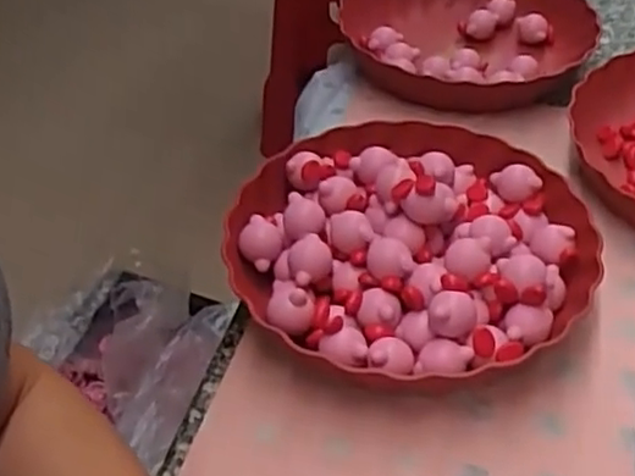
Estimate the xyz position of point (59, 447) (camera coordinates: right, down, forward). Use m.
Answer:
(-0.128, 0.104, 0.388)

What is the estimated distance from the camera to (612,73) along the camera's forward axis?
0.648m

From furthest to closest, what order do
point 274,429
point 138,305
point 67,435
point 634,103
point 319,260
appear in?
point 138,305, point 634,103, point 319,260, point 274,429, point 67,435

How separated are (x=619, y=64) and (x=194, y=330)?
0.764 m

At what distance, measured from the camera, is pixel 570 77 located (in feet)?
2.209

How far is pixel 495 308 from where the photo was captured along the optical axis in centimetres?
49.2

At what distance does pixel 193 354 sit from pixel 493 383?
77.8 centimetres

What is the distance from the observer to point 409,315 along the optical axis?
1.594ft

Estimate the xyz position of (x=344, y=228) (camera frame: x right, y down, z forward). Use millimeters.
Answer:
(19, -6, 519)

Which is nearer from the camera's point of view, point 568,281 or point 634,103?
point 568,281

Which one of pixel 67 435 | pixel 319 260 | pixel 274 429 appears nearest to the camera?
pixel 67 435

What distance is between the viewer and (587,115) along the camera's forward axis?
0.640m

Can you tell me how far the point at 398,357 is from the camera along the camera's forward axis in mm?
466

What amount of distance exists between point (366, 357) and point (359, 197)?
0.133 meters

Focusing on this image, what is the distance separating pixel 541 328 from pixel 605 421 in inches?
2.60

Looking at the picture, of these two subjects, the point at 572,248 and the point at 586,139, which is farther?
the point at 586,139

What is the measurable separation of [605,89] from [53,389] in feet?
1.615

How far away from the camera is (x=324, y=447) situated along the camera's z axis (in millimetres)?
452

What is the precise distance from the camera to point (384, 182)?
548 mm

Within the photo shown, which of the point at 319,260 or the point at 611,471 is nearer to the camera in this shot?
the point at 611,471

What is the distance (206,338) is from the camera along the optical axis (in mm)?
1193

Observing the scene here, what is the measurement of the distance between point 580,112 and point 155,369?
72.8 cm

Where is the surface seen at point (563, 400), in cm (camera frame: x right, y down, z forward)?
(15.1, 10.0, 46.7)
